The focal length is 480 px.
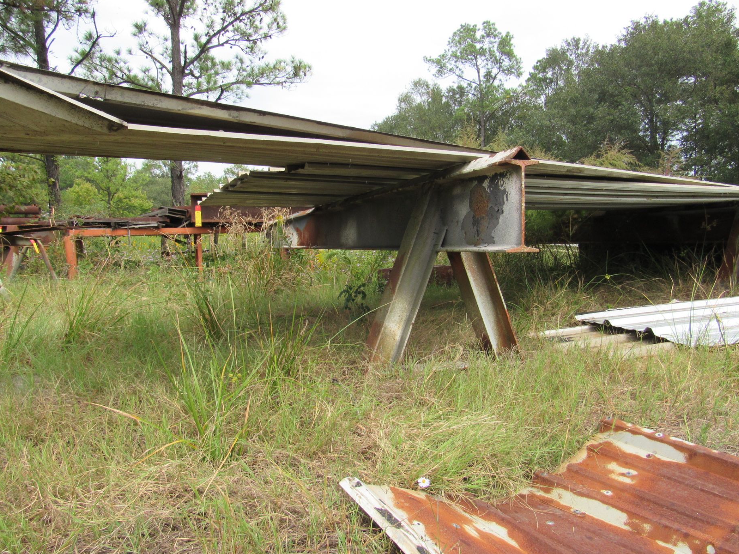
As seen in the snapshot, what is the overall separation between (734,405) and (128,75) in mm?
17809

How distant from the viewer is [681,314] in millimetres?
4489

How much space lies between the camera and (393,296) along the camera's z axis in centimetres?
356

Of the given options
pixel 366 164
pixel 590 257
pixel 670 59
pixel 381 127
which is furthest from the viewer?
pixel 381 127

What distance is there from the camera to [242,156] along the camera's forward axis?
10.3 ft

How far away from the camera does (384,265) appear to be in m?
7.82

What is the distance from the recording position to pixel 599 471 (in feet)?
7.38

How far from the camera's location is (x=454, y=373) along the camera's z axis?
3.17 m

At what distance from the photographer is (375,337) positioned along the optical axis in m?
3.54

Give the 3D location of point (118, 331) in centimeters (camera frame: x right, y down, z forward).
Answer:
(-216, 47, 413)

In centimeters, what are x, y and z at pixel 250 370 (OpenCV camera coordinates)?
(-74, 58, 296)

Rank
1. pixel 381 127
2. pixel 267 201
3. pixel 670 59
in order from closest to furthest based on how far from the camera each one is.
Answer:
1. pixel 267 201
2. pixel 670 59
3. pixel 381 127

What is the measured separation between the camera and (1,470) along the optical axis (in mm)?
2143

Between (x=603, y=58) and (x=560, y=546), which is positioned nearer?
(x=560, y=546)

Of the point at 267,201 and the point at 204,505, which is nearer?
the point at 204,505

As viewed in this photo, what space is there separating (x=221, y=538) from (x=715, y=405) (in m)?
2.79

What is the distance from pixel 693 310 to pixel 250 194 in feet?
14.4

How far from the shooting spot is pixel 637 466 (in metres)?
2.24

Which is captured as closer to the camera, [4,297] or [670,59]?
[4,297]

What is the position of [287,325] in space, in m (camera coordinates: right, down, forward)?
(-0.74, 0.44, 4.33)

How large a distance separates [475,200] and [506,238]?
1.44ft

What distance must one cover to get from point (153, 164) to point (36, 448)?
4649cm

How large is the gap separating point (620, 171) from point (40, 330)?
4.98 m
